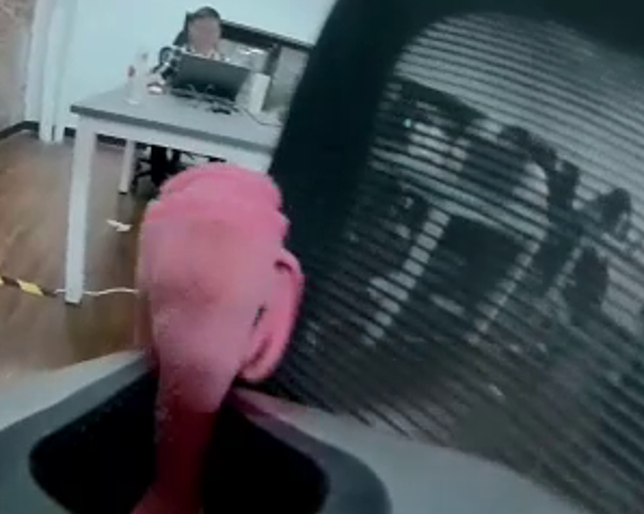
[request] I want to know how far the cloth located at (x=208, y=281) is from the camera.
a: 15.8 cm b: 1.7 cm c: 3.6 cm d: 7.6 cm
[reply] d
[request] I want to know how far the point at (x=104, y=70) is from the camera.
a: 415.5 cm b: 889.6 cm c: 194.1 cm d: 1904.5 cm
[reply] c
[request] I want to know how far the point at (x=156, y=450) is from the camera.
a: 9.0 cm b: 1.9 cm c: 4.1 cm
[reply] a
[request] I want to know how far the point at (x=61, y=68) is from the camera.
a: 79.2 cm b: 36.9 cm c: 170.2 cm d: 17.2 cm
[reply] c
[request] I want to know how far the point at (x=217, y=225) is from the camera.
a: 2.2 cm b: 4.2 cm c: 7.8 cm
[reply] c
